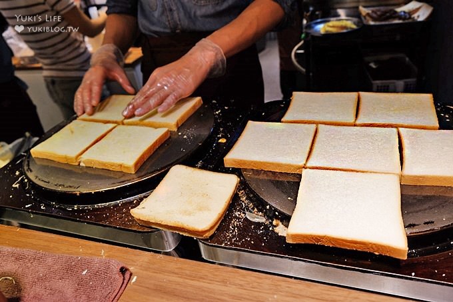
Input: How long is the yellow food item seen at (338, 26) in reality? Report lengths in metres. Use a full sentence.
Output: In real life, the yellow food item seen at (338, 26) is about 0.092 metres long.
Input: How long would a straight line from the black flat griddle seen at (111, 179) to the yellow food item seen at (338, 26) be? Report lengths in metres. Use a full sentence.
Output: Taking depth into account, the black flat griddle seen at (111, 179) and the yellow food item seen at (338, 26) are 0.881 metres apart.
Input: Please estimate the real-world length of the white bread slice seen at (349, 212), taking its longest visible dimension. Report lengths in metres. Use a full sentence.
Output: The estimate for the length of the white bread slice seen at (349, 212) is 0.134 metres.
